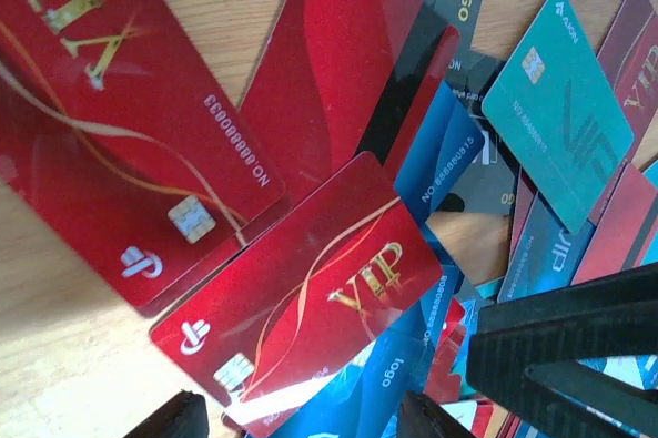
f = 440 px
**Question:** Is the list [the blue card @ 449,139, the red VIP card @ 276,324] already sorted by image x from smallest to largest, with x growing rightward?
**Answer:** no

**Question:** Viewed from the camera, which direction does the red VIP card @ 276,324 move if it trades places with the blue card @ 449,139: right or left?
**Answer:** right

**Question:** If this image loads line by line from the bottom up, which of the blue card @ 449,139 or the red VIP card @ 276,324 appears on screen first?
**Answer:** the red VIP card

